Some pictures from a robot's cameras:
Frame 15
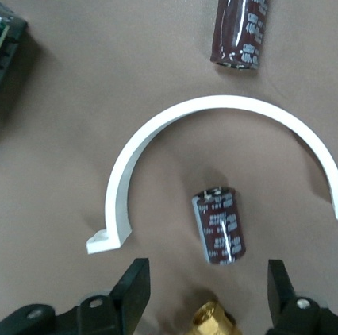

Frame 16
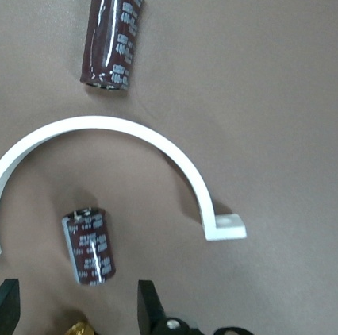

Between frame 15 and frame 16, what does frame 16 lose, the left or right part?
Left
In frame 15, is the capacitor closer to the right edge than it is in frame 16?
Yes
